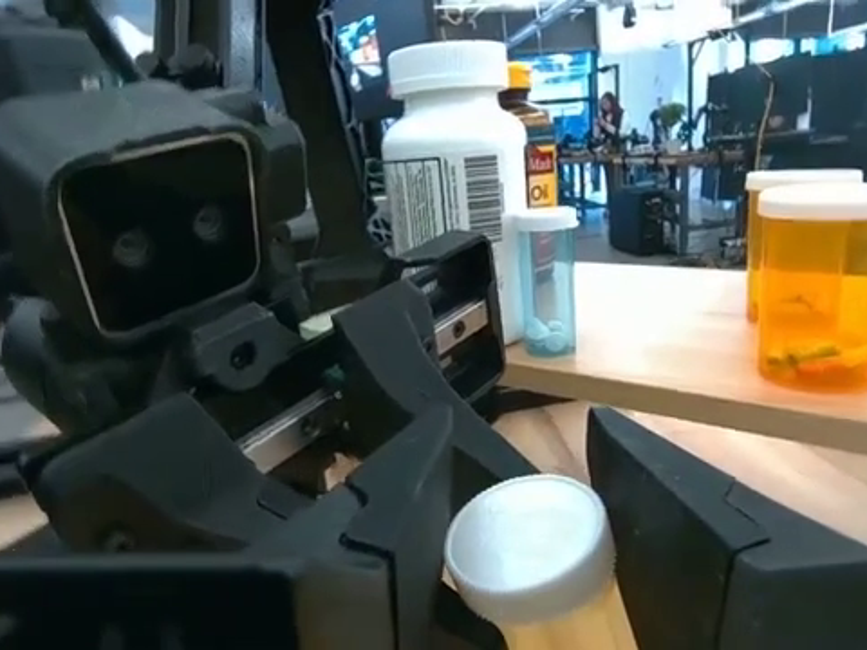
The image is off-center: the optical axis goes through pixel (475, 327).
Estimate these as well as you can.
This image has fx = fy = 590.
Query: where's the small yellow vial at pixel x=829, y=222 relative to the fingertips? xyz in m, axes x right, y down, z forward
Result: (0.103, -0.051, 0.074)
